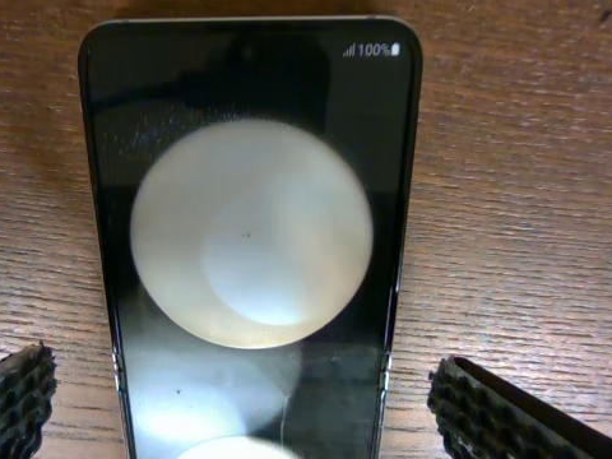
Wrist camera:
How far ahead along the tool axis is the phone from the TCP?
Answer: 1.3 centimeters
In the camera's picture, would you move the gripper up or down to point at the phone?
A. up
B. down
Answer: A
